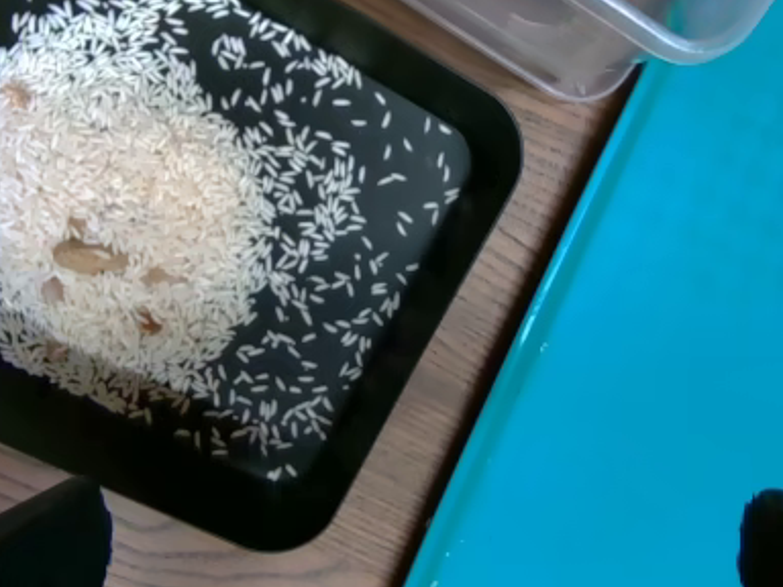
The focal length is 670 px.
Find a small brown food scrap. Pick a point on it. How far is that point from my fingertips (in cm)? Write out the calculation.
Where the fingertips would meet: at (422, 515), depth ~ 9.5 cm
Small brown food scrap: at (84, 257), depth ~ 25.2 cm
Ahead = object depth - fingertip depth = 25.2 - 9.5 = 15.7 cm
Right of the fingertips ~ -13.1 cm
Down from the fingertips ~ -4.3 cm
Total distance = sqrt(ahead**2 + right**2 + down**2) = sqrt(15.7**2 + (-13.1)**2 + (-4.3)**2) = 20.9 cm
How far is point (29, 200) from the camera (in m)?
0.247
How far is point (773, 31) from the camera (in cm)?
28.0
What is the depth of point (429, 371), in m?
0.282
